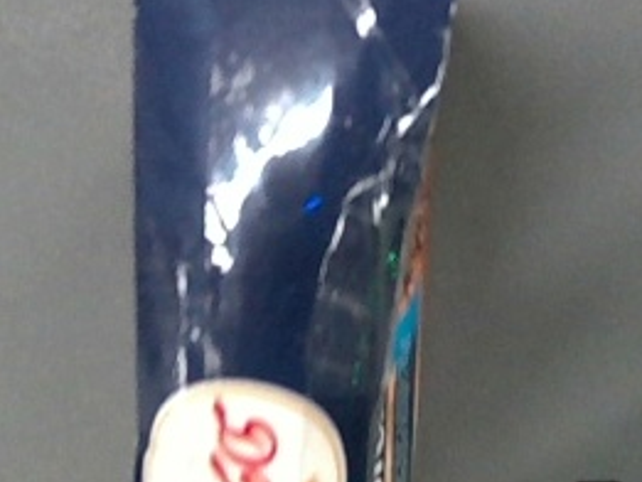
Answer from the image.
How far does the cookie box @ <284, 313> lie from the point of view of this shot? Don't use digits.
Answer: Five inches.
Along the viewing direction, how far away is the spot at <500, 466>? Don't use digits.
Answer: Nine inches.
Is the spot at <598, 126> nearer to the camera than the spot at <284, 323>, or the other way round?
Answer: The spot at <284, 323>.
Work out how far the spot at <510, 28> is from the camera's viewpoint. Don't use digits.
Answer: Eight inches.
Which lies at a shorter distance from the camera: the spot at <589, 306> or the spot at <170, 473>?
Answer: The spot at <170, 473>.
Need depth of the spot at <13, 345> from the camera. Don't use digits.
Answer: Ten inches.
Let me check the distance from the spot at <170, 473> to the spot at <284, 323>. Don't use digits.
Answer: One inch.
